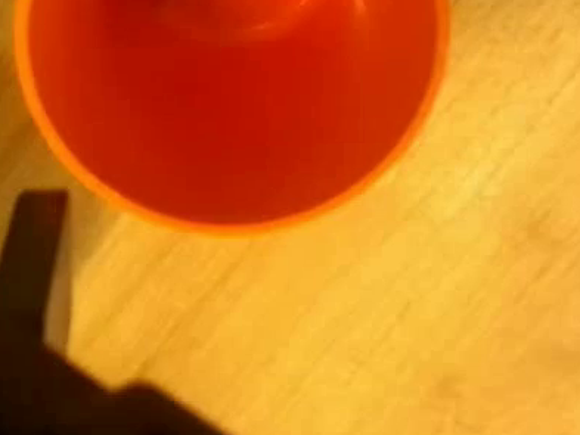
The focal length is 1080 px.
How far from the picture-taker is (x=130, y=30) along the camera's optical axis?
25.3cm

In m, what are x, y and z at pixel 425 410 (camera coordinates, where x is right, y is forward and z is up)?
(0.039, 0.336, -0.057)

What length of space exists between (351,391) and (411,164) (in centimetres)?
7.5

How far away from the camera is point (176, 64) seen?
0.261 metres

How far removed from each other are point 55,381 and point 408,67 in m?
0.123

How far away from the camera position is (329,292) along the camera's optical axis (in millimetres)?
316

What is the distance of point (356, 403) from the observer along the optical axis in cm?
33.4

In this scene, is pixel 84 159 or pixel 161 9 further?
pixel 161 9

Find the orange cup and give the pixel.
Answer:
(233, 33)

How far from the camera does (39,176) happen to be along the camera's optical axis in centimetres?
29.6

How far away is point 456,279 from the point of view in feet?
1.034

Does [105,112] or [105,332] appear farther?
[105,332]

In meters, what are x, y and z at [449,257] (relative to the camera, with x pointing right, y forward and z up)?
(0.043, 0.312, -0.010)

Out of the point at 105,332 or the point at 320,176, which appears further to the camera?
the point at 105,332

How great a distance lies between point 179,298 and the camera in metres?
0.316

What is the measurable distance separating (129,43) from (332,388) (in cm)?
13.2

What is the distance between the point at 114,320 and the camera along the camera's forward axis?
31.8cm

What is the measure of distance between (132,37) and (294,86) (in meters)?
0.040
